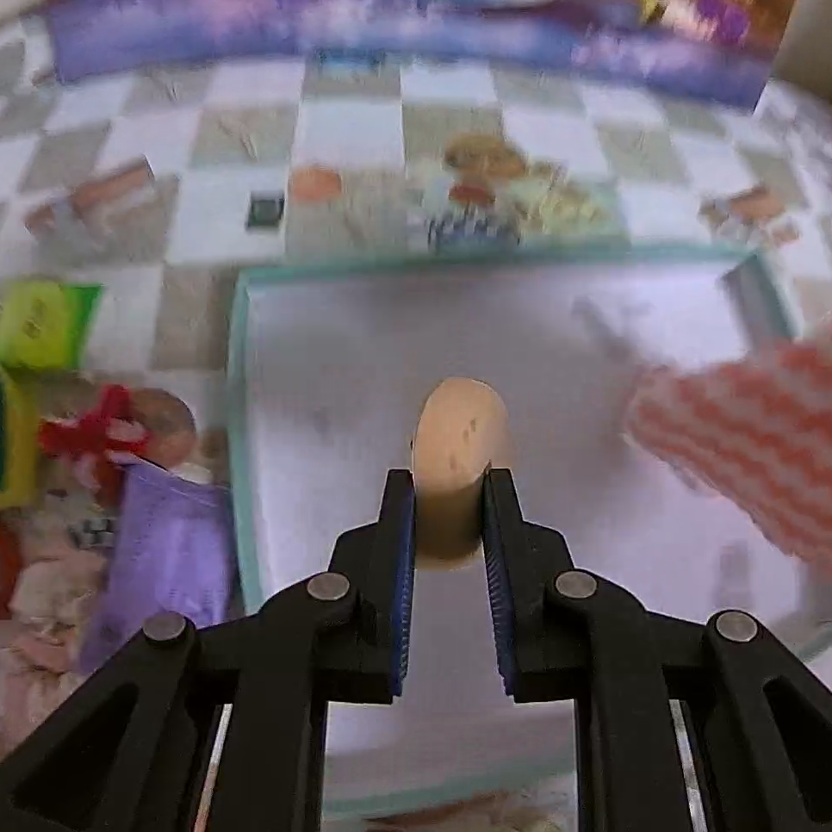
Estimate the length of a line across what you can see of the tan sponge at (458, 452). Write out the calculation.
Physical span ~ 4.5 cm
Endpoints: (458, 377), (458, 565)
Apparent span = 565 - 377 = 188 px
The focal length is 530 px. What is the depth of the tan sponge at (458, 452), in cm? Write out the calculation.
Depth = focal length * physical span / apparent span = 530 * 4.5 / 188 = 12.7 cm
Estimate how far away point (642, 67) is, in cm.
35.9
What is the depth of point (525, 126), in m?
0.329
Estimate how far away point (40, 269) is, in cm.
24.2
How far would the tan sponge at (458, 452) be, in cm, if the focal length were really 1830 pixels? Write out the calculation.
Depth = focal length * physical span / apparent span = 1830 * 4.5 / 188 = 43.8 cm
